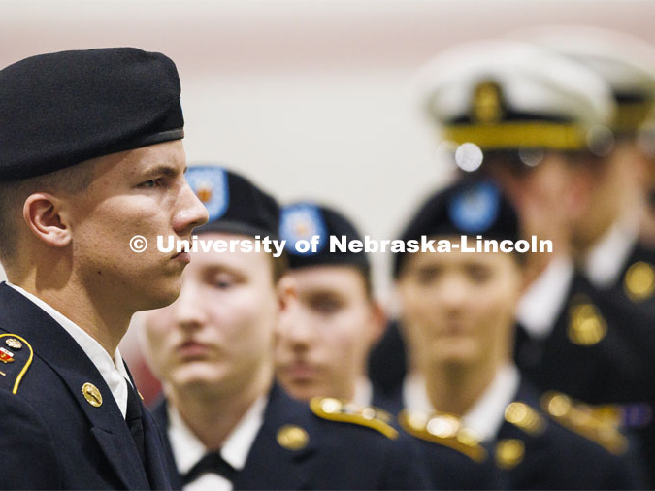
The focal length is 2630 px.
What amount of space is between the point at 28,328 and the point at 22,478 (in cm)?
46

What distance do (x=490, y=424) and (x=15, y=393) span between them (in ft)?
13.3

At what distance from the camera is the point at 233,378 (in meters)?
5.57

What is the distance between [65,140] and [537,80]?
616cm

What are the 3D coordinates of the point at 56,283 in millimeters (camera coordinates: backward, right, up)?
(-4139, -425, -60)

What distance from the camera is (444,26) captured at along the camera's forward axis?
49.8ft

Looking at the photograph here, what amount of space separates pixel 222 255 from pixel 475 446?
1.76 meters

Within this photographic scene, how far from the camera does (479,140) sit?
9677mm

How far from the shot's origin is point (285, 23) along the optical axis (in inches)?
486

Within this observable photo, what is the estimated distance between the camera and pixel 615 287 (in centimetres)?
1020

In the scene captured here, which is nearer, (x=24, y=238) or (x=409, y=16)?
(x=24, y=238)

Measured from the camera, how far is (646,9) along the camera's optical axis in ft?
55.0

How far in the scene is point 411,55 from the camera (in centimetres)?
1449

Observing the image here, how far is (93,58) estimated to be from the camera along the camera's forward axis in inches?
164

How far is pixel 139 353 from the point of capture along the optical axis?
12.9 meters

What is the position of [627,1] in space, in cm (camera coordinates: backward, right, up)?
(-1652, 188, 153)

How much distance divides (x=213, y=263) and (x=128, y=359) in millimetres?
6951

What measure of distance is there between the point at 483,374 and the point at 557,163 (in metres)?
2.06

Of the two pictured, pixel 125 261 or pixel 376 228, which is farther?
pixel 376 228

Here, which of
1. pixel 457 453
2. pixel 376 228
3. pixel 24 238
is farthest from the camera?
pixel 376 228

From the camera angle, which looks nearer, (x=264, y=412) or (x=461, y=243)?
(x=264, y=412)

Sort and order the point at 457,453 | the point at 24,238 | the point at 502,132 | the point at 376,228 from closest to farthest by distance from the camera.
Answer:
the point at 24,238 < the point at 457,453 < the point at 502,132 < the point at 376,228

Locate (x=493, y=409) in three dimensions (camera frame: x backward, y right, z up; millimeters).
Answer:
(-7810, 492, -488)
